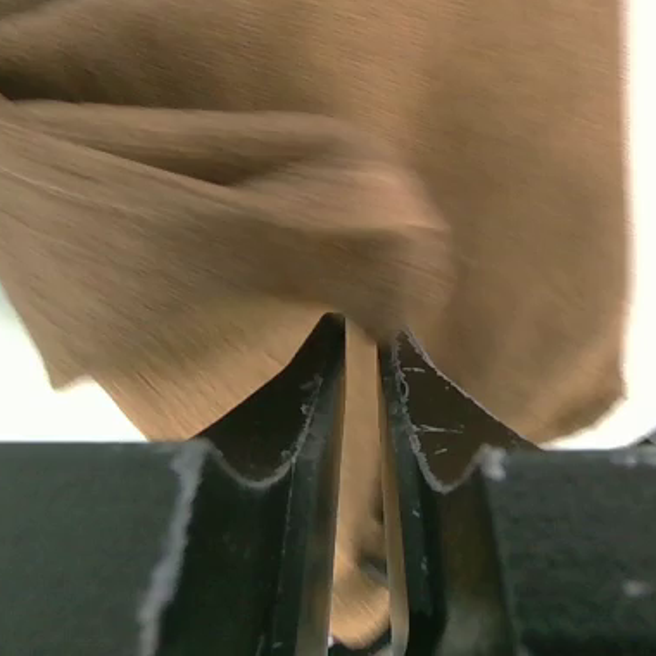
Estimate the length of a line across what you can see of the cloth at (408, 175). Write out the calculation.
Real size ~ 16.3 cm
Edge pixels: (50, 380), (620, 55)
Size in the image = sqrt((620 - 50)**2 + (380 - 55)**2) = 656 px
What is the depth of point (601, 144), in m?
0.20
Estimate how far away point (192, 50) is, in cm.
12.2
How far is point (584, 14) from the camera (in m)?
0.17
